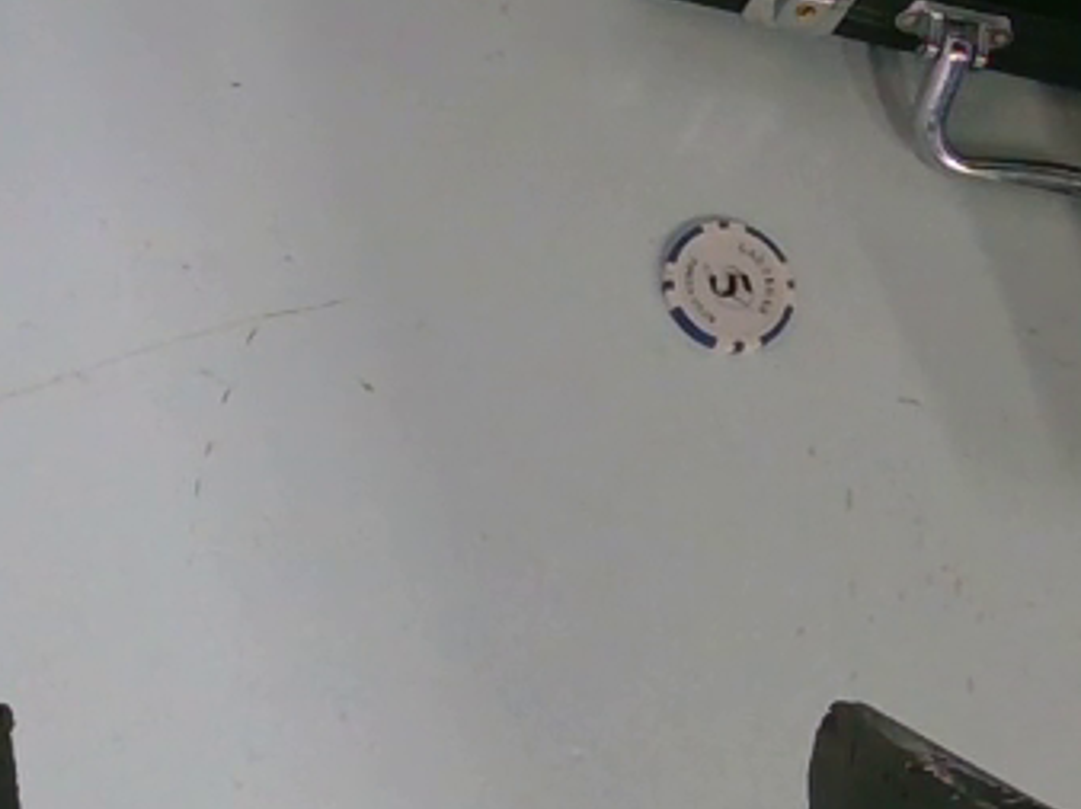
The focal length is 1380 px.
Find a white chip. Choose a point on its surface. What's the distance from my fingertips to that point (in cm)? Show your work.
Where the fingertips would meet: pixel (407, 738), depth ≈ 14.9 cm
White chip: pixel (727, 286), depth ≈ 40.3 cm
Ahead = object depth - fingertip depth = 40.3 - 14.9 = 25.4 cm
Right of the fingertips ≈ 9.1 cm
Down from the fingertips ≈ -10.0 cm
Total distance = √(ahead² + right² + down²) = √(25.4² + 9.1² + (-10.0)²) = 28.8 cm
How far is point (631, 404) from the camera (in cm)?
39.1
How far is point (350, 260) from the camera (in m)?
0.386
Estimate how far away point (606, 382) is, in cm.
39.1
